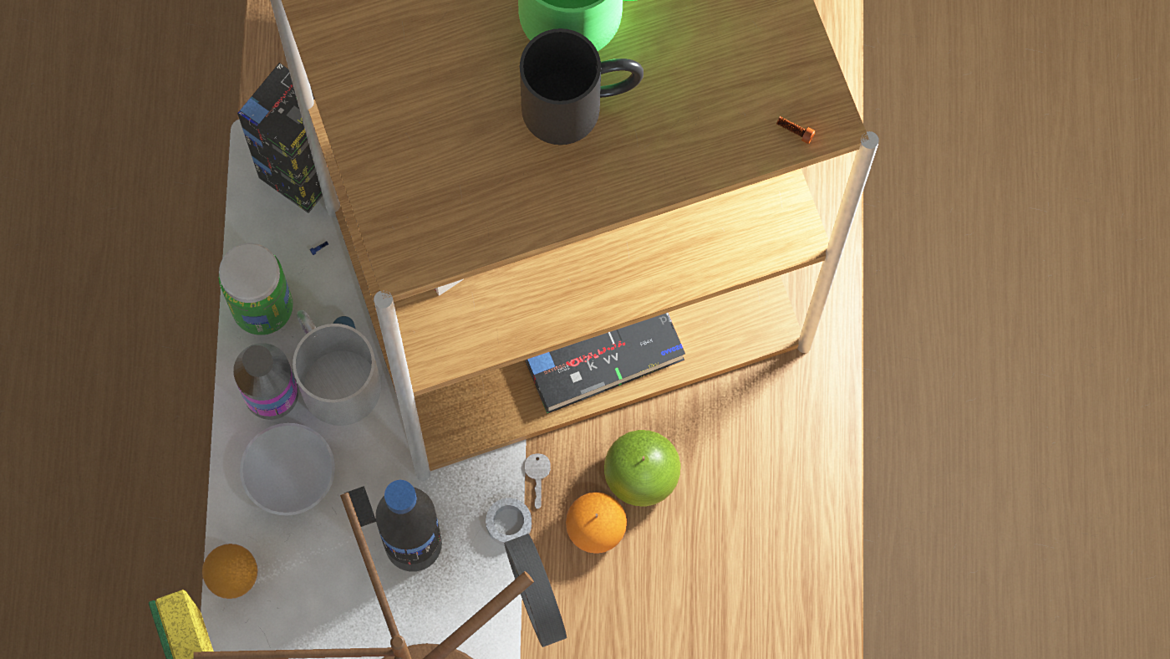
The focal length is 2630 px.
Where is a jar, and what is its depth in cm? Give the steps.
Position in the image: (255, 288)
Edges: (226, 299), (285, 278)
Size in the image = √((285 - 226)² + (299 - 278)²) = 63 px
True size ≈ 6.5 cm
Depth = focal length · true size / size in the image = 2630 · 6.5 / 63 = 271.3 cm
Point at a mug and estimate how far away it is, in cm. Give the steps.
Position in the image: (567, 84)
Edges: (524, 121), (596, 50)
Size in the image = √((596 - 524)² + (121 - 50)²) = 101 px
True size ≈ 8.7 cm
Depth = focal length · true size / size in the image = 2630 · 8.7 / 101 = 226.5 cm
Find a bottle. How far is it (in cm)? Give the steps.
Position in the image: (266, 380)
Edges: (240, 391), (291, 371)
Size in the image = √((291 - 240)² + (391 - 371)²) = 55 px
True size ≈ 5.6 cm
Depth = focal length · true size / size in the image = 2630 · 5.6 / 55 = 267.8 cm
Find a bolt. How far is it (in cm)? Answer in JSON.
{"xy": [796, 130], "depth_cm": 220.4}
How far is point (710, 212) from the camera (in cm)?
251.7
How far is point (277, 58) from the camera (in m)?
2.908
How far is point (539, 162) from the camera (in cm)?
220.4
